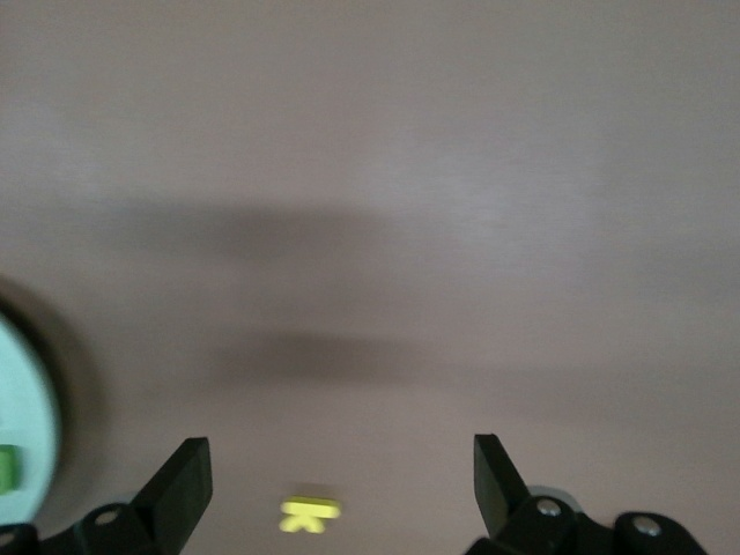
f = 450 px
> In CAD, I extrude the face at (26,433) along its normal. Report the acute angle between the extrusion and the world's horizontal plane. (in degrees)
87
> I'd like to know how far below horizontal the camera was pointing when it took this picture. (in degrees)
82
